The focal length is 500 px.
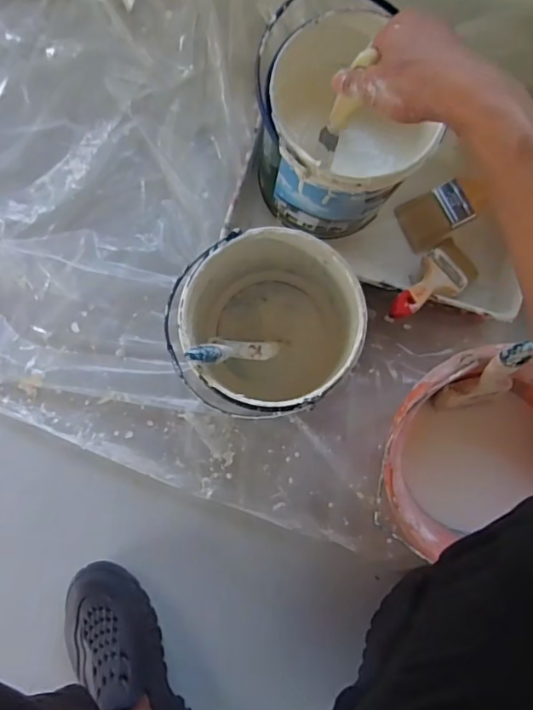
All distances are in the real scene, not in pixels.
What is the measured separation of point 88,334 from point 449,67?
0.518 m

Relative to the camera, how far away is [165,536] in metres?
0.665

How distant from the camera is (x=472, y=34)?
66.7 cm

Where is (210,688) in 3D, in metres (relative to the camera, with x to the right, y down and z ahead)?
(-0.071, 0.420, 0.643)

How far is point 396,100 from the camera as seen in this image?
0.372 metres

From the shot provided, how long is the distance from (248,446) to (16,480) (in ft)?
1.118

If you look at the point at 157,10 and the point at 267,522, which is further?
the point at 157,10

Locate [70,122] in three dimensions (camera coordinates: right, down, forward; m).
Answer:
(-0.283, -0.337, 0.708)

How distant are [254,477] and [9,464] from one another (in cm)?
35.5

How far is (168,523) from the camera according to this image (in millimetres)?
664

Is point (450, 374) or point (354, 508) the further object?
point (354, 508)

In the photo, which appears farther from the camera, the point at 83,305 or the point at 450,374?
the point at 83,305

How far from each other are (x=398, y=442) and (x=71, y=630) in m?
0.453

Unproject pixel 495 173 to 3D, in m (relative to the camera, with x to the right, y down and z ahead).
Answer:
(0.150, -0.119, 0.332)

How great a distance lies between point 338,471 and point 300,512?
0.231 feet

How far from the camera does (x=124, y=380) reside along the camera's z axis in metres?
0.662

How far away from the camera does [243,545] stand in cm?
65.0

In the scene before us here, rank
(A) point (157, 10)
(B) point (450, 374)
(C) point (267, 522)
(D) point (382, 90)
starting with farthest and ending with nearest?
(A) point (157, 10), (C) point (267, 522), (B) point (450, 374), (D) point (382, 90)

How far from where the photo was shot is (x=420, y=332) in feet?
2.216

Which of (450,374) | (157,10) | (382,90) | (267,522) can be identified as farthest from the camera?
(157,10)

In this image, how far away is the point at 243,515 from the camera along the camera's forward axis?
2.131 feet

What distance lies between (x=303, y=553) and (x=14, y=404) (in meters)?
0.428

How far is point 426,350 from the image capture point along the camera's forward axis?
67.4 centimetres
